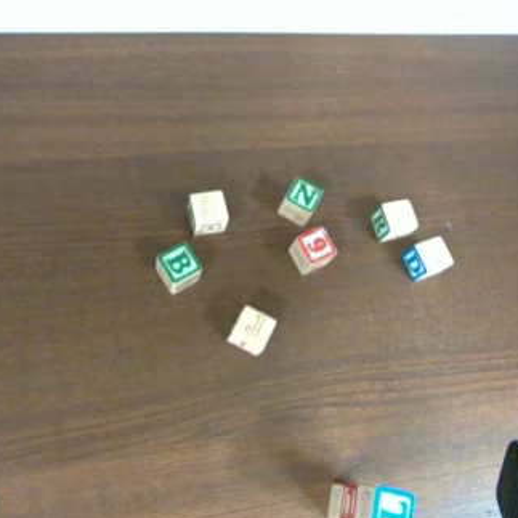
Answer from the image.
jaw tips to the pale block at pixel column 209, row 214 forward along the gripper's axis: 382 millimetres
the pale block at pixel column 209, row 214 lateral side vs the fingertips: left
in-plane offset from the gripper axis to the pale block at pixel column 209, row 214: left: 35 millimetres; down: 73 millimetres
